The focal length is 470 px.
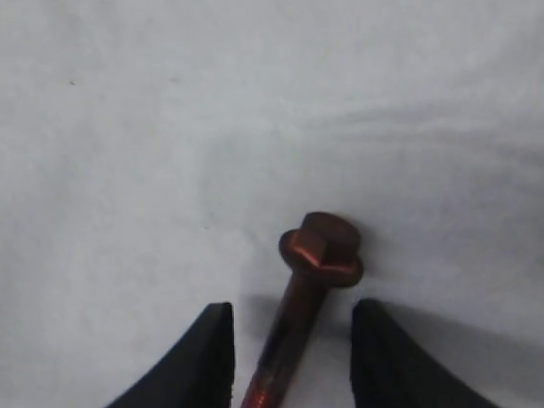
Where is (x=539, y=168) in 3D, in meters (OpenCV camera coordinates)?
(0.057, -0.007, 0.099)

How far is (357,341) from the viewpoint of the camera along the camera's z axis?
0.108 meters

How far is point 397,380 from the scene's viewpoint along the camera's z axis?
8.1 cm

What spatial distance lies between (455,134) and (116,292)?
0.104 m

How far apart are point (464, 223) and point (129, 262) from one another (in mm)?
92

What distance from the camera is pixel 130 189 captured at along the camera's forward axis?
13.3 cm

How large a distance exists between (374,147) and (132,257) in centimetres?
7.6

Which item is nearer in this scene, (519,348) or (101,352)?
(519,348)

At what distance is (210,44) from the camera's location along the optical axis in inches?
4.57

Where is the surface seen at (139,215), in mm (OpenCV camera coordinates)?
(-37, 3, 135)

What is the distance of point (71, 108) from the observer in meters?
0.133

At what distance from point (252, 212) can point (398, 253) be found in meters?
0.038

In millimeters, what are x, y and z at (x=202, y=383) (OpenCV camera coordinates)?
(-12, 31, 85)

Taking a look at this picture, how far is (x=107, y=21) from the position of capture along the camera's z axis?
0.405 feet

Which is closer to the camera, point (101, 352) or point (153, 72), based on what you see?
point (153, 72)

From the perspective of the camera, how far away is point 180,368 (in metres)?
0.086

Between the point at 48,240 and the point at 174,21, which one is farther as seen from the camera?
the point at 48,240

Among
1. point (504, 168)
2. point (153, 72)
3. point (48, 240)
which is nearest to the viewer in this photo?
point (504, 168)

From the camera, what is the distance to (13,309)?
159 millimetres

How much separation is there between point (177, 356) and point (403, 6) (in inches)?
3.33

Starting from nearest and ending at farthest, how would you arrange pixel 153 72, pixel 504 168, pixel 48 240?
pixel 504 168 → pixel 153 72 → pixel 48 240

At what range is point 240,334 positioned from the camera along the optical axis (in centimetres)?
13.3

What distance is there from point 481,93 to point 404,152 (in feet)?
0.066
